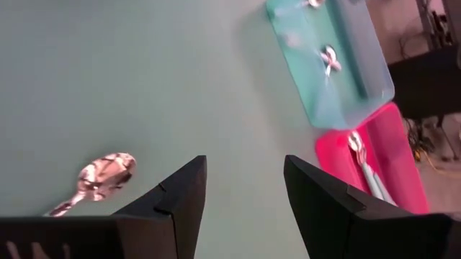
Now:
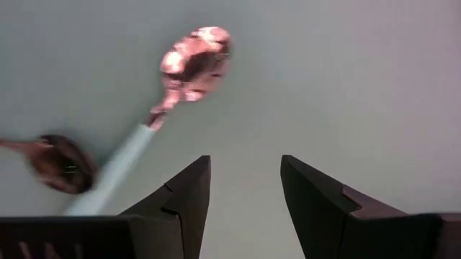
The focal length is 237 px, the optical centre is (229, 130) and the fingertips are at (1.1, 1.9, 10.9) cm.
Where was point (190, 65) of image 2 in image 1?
[100, 177]
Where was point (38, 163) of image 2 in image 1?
out of view
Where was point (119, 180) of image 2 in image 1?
out of view
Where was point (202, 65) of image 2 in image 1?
[110, 177]
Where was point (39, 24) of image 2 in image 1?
out of view
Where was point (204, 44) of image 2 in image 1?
[115, 164]
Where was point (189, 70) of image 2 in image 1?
[98, 180]
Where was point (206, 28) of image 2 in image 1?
[118, 153]
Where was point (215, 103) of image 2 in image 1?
[113, 205]
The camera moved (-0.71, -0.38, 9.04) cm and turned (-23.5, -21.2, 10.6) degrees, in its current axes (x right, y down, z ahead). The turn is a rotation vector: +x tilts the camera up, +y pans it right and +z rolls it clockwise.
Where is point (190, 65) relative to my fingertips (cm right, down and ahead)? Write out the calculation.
In image 1: (100, 177)
Lens distortion: small, but the point shifts too little to triangulate reliably
Depth by eye ≈ 16.0 cm
Right of the camera = (x - centre x) × depth / focal length = (190 - 229) × 16.0 / 237 = -2.6 cm
Down from the camera = (y - centre y) × depth / focal length = (65 - 130) × 16.0 / 237 = -4.4 cm
From the fingertips = (right, down, depth) - fingertips = (-2.6, -4.4, 16.0) - (1.1, 1.9, 10.9) = (-3.7, -6.3, 5.1) cm
Would the fingertips close on that exact spot? no
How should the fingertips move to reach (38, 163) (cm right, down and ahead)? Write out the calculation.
In image 1: out of view, so can't triangulate
Depth by eye ≈ 16.6 cm
Right of the camera ≈ -13.6 cm
Down from the camera ≈ 2.4 cm
From the fingertips = (right, down, depth) - fingertips = (-13.6, 2.4, 16.6) - (1.1, 1.9, 10.9) = (-14.7, 0.5, 5.7) cm
Would the fingertips close on that exact spot? no
